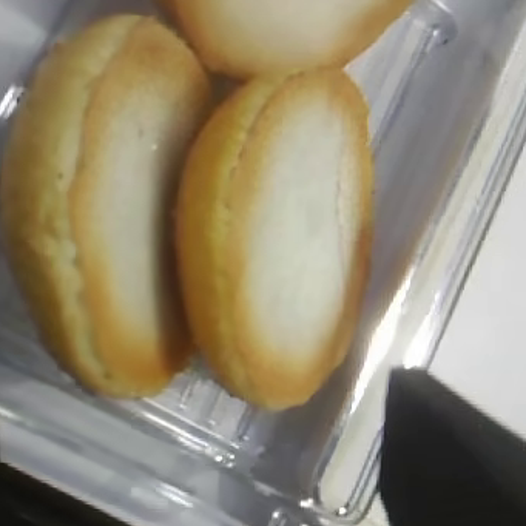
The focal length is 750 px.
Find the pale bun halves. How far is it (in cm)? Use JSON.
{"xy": [196, 222], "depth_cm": 17.8}
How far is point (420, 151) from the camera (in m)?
0.27
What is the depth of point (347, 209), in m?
0.22
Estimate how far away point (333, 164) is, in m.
0.21
